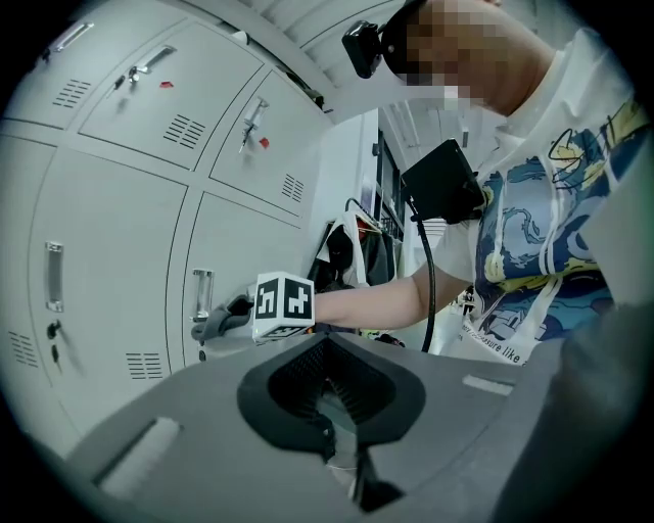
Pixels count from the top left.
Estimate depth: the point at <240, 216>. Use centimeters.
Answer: 30.1 cm
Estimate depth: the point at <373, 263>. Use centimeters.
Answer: 115.1 cm
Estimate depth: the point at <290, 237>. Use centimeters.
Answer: 41.3 cm
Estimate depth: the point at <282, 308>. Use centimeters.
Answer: 18.2 cm
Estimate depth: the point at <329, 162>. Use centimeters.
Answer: 119.9 cm
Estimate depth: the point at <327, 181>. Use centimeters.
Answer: 119.7 cm
